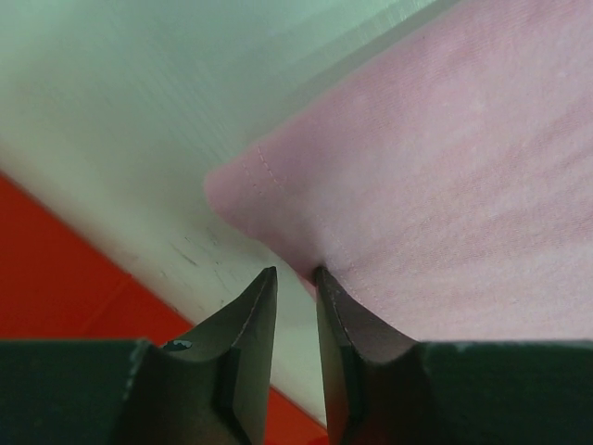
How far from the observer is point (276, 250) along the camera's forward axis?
0.483 ft

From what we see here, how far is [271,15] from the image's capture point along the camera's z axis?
100mm

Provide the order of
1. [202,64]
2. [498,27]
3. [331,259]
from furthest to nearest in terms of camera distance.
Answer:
1. [331,259]
2. [202,64]
3. [498,27]

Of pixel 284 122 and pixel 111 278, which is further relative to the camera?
pixel 111 278

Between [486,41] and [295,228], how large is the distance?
8.4 cm

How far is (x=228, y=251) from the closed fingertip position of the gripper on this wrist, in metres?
0.029

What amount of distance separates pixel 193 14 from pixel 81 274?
114 mm

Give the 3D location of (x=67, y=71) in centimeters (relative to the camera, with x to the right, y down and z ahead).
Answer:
(-7.8, -5.7, 12.3)

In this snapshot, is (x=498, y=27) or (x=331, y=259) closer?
(x=498, y=27)

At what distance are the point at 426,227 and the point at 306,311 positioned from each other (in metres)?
0.068

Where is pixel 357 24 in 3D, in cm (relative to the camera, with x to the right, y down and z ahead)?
(1.8, -5.8, 9.7)

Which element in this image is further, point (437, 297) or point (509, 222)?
point (437, 297)

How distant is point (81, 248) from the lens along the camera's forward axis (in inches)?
6.37

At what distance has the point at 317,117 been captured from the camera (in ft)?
0.372

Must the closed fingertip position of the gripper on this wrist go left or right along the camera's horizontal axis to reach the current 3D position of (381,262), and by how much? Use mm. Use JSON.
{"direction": "right", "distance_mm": 37}

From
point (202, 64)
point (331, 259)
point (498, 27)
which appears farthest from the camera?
point (331, 259)

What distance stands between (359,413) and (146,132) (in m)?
0.117

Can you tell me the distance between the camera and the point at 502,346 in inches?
1.28

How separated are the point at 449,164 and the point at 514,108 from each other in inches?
0.93

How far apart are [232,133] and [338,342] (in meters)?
0.082

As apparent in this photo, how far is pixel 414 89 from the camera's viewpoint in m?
0.103

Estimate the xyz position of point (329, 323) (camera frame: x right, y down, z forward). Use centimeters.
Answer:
(0.9, 2.1, 8.8)

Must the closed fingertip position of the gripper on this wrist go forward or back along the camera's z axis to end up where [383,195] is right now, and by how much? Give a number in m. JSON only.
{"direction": "back", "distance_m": 0.024}

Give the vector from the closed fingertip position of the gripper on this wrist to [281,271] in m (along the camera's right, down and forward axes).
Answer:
(-0.003, -0.002, 0.005)

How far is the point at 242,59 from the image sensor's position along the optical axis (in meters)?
0.109

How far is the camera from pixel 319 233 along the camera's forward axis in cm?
13.9

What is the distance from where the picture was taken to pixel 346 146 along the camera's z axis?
0.117 m
